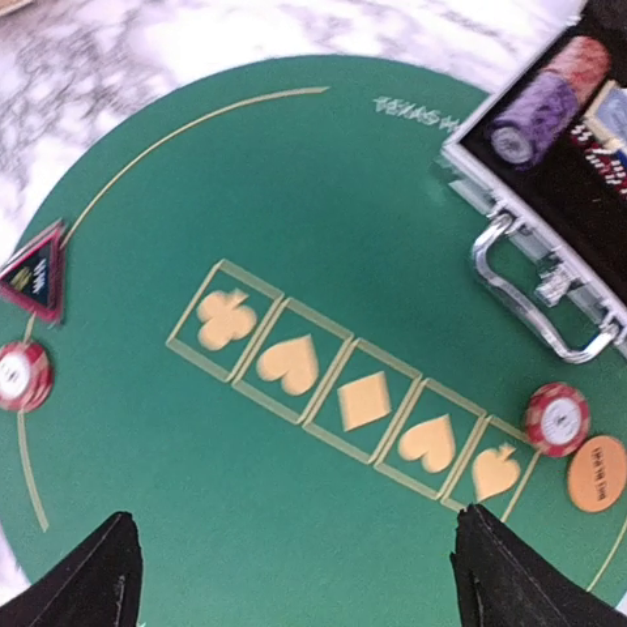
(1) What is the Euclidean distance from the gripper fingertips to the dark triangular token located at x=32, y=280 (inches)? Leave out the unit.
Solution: 9.7
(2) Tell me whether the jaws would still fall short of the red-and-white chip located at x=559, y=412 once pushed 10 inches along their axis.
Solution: nope
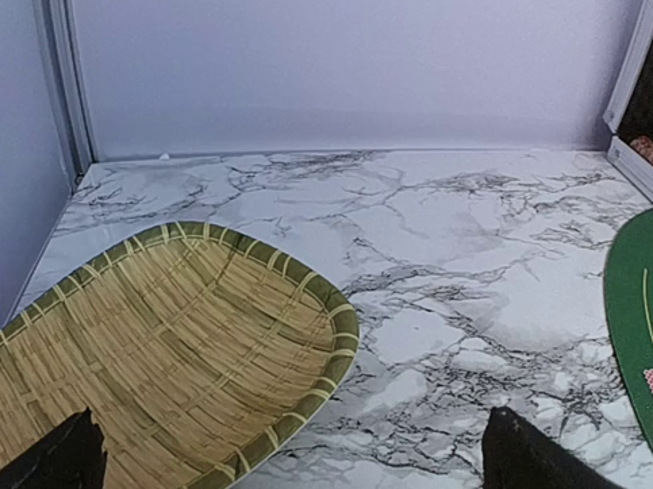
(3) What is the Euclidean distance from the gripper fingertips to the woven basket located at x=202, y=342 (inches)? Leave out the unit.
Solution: 6.6
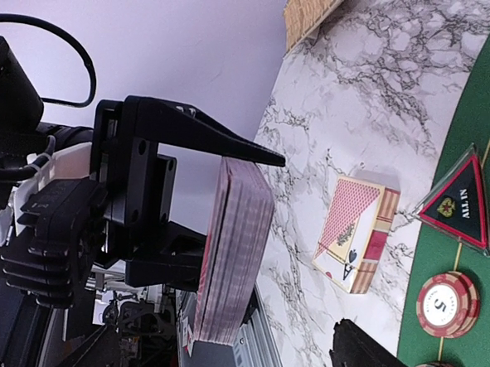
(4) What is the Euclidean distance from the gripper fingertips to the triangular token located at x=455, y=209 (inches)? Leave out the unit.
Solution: 6.3
